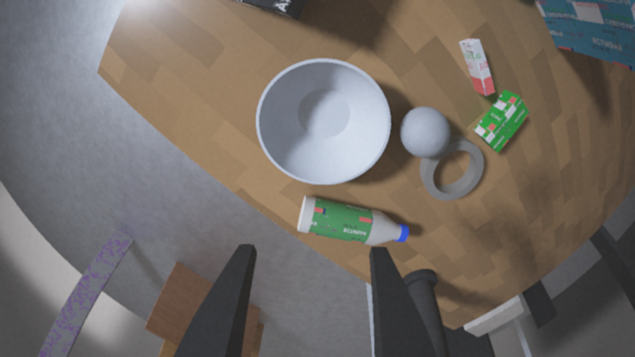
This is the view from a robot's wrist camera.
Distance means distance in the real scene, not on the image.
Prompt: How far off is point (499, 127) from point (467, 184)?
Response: 10.6 centimetres.

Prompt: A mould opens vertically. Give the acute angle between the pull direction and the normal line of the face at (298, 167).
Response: 59°.

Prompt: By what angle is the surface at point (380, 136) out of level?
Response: 63°.

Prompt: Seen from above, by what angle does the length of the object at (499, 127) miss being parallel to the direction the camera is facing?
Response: 28°.

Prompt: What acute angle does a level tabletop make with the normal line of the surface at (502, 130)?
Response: 90°.

